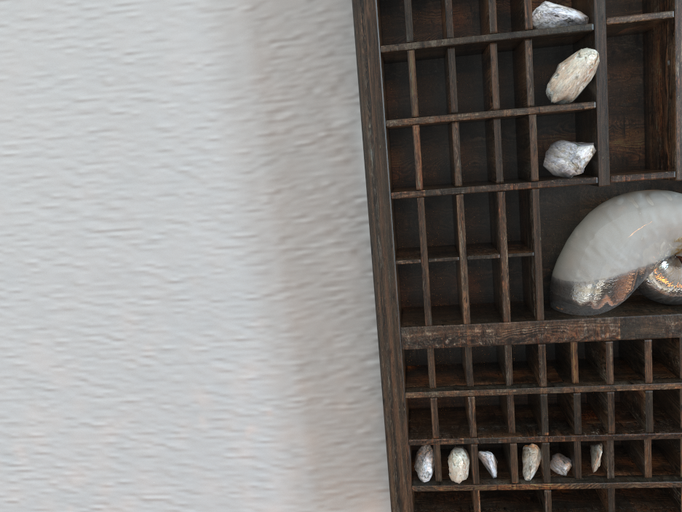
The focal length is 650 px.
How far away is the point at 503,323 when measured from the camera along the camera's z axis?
0.39 metres

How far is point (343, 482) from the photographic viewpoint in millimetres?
484

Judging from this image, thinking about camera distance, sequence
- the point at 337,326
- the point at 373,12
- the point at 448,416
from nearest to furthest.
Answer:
the point at 373,12, the point at 448,416, the point at 337,326

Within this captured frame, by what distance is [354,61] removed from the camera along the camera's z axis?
449 mm

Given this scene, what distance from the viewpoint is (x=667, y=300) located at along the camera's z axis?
1.28ft

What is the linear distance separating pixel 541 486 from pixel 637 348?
10 centimetres

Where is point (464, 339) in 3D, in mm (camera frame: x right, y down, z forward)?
(76, 51, 397)

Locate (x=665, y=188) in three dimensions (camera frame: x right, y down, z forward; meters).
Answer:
(0.21, -0.04, 0.42)

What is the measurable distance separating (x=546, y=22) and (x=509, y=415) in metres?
0.24

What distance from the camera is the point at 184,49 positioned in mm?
463

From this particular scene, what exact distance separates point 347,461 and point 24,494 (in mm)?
263

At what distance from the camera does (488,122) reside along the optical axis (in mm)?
401

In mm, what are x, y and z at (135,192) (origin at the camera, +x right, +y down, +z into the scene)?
(-153, -47, 478)

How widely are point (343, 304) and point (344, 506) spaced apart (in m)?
0.15

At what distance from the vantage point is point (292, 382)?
0.48 meters

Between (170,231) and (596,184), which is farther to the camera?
(170,231)

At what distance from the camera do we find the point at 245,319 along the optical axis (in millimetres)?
480

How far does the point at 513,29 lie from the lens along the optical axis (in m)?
0.40

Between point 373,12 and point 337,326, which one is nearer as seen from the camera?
point 373,12

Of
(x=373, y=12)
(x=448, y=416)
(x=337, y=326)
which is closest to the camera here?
(x=373, y=12)

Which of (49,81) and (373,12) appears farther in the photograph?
(49,81)

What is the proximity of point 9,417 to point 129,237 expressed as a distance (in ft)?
0.59

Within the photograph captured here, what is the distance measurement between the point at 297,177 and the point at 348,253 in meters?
0.07
